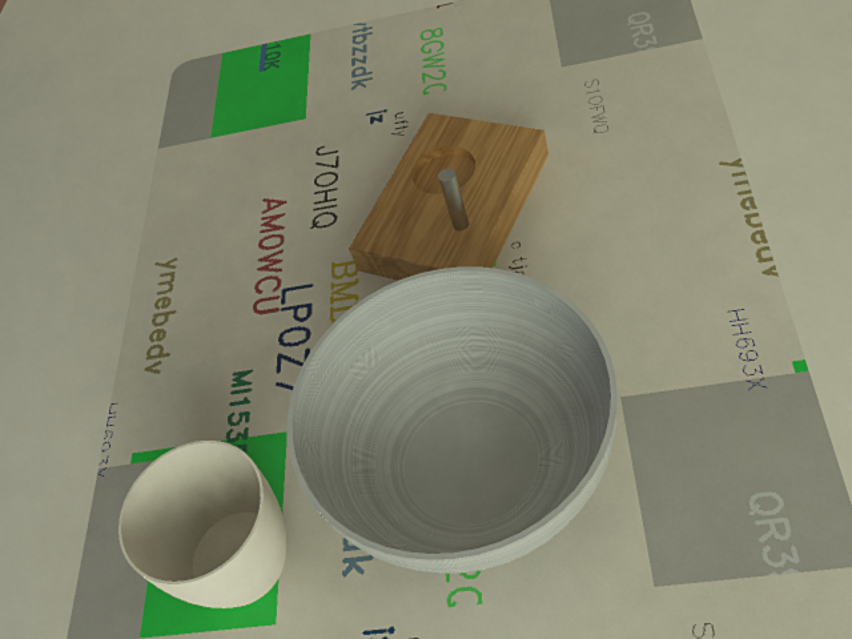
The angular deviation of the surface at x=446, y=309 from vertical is 20 degrees.
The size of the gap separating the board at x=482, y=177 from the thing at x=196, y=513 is 0.125 meters.
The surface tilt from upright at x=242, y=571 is 3 degrees.
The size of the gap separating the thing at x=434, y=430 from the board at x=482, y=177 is 0.030 meters.
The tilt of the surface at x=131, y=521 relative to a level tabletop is 89 degrees.
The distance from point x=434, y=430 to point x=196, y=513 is 0.107 meters.
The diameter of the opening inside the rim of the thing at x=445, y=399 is 0.121 meters.
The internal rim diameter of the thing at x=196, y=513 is 0.056 meters.
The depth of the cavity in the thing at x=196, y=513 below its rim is 0.048 meters.
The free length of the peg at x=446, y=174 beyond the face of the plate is 0.034 meters.
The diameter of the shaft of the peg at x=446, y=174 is 0.008 meters.
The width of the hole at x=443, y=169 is 0.033 meters.
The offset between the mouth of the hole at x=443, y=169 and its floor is 0.006 meters.
